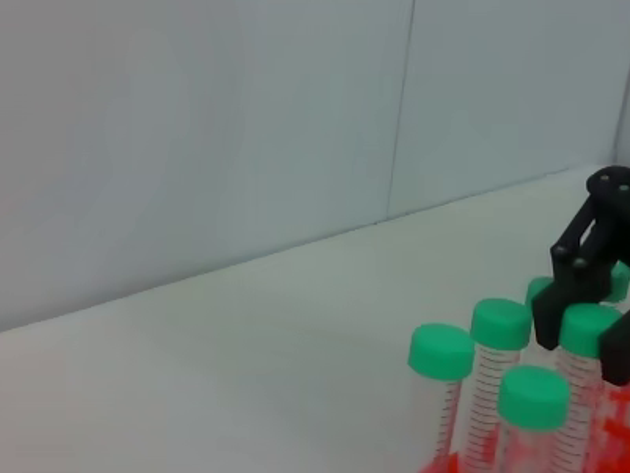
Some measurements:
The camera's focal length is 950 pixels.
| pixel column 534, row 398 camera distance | 27.8 cm |
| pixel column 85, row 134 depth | 54.0 cm |
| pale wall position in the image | column 181, row 62 |
